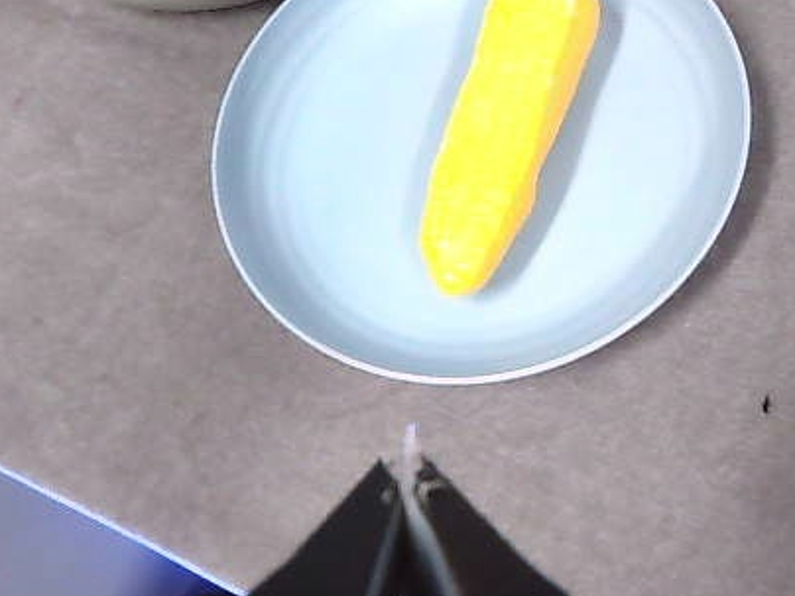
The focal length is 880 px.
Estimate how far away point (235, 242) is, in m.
0.34
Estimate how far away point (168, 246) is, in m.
0.37
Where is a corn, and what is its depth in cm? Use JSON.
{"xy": [508, 124], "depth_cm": 31.0}
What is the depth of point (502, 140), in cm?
30.9
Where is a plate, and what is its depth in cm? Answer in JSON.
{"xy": [309, 172], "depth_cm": 36.0}
